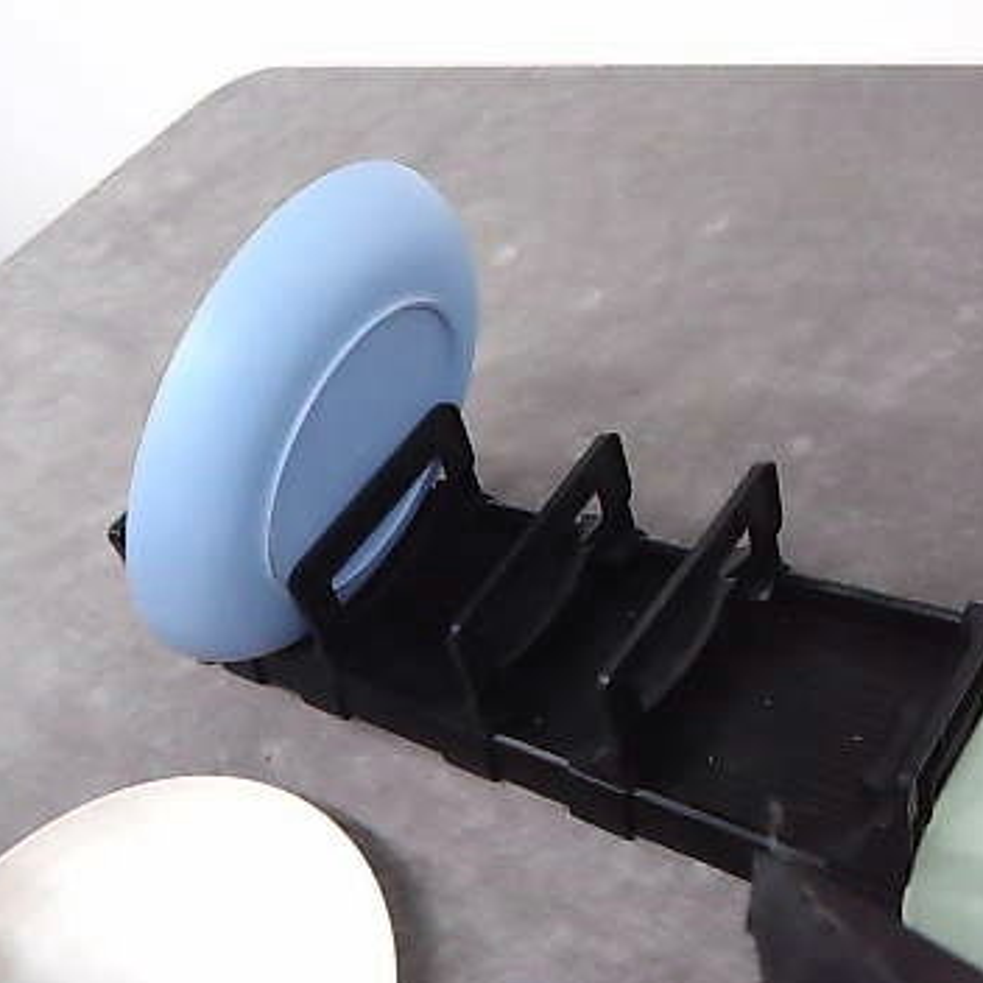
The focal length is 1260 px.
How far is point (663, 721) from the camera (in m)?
0.434
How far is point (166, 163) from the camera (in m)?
0.997
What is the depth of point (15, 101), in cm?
137.7
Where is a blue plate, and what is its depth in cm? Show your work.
Position in the image: (302, 406)
Opposite edges: (148, 622), (440, 192)
Size in pixels = sqrt((440 - 148)^2 + (622 - 192)^2) = 520 px
Actual size ≈ 18.6 cm
Distance from the camera = focal length * actual size / size in pixels = 1260 * 18.6 / 520 = 45.1 cm
